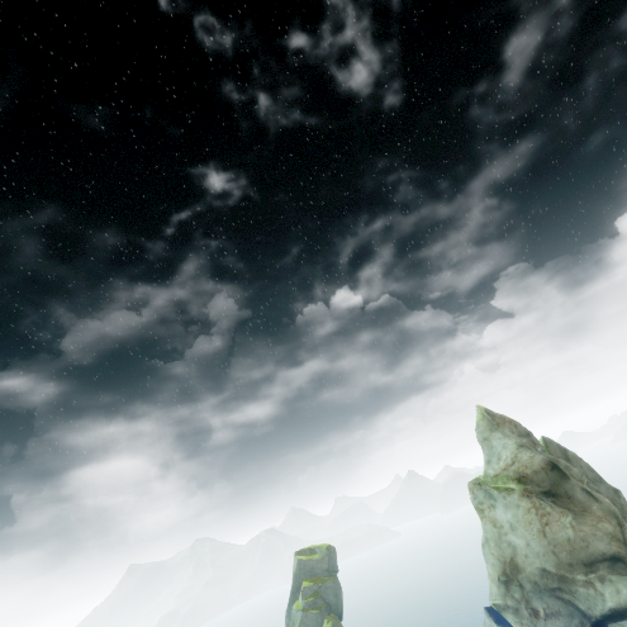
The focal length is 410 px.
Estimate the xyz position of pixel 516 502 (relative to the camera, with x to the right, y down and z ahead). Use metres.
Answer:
(19.02, 18.01, 36.04)

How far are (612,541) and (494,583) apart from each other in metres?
10.8

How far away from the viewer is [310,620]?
189 ft

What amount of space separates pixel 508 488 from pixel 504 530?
146 inches

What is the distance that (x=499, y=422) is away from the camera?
140 feet

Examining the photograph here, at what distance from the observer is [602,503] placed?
33.7m

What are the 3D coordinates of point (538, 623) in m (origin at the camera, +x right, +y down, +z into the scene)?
(19.21, 26.67, 32.31)

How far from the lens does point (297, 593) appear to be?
202 feet

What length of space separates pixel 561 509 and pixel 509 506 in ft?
14.2

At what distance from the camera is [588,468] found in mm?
45262

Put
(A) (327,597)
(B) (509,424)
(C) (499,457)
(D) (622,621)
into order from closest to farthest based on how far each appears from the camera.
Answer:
(D) (622,621) < (C) (499,457) < (B) (509,424) < (A) (327,597)

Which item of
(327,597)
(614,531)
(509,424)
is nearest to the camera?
(614,531)

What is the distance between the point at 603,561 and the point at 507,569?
305 inches

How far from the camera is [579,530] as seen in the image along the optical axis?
106 feet

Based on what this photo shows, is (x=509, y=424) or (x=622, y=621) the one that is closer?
(x=622, y=621)

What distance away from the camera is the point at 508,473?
37.9 m

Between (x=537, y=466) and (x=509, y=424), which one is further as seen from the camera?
(x=509, y=424)

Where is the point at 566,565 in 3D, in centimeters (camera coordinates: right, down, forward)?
(2136, 2152, 3198)

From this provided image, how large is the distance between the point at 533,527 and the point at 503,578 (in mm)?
5452

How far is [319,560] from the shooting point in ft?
204

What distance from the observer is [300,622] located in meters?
57.8

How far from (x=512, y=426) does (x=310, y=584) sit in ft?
133

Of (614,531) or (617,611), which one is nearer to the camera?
(617,611)
